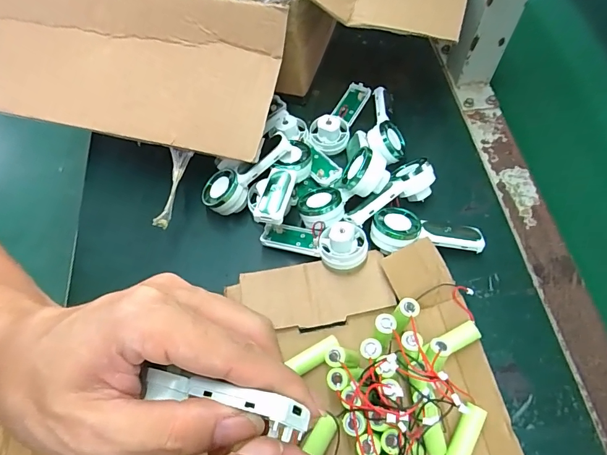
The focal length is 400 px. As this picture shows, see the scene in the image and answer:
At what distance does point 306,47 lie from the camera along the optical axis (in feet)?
1.300

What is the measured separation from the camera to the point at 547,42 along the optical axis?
516 millimetres

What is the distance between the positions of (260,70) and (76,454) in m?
0.308

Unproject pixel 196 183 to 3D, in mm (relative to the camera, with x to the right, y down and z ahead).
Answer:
(-105, -43, 396)

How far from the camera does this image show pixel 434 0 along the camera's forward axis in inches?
15.99

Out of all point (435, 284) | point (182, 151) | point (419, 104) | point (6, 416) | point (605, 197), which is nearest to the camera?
point (6, 416)

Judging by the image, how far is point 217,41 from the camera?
1.194 ft

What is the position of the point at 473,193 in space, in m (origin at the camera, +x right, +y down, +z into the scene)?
(0.160, -0.032, 0.381)

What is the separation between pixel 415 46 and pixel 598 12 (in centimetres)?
22.9

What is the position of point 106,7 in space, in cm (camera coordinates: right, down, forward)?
(-18.7, -20.8, 38.3)

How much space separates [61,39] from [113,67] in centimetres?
6.9

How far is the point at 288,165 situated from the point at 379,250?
0.110 meters

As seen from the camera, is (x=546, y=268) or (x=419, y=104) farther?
(x=419, y=104)

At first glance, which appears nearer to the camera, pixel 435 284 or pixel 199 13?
pixel 435 284

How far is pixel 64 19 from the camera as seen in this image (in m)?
0.395

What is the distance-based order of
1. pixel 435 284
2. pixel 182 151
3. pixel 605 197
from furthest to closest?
pixel 605 197, pixel 182 151, pixel 435 284

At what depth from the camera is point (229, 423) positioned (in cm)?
16.6

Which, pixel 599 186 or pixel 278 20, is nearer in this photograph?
pixel 278 20

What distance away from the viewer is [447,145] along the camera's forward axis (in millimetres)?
399

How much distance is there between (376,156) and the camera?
13.62 inches

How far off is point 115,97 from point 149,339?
0.285m

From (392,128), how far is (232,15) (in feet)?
0.582

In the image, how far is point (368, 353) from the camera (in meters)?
0.270
